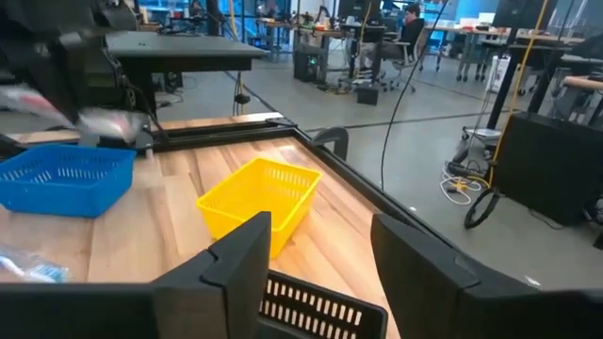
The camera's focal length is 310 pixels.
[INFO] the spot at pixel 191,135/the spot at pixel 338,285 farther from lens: The spot at pixel 191,135
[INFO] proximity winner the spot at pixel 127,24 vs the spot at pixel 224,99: The spot at pixel 127,24
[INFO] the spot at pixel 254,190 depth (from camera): 18.7 inches
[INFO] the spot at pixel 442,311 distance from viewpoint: 2.5 inches
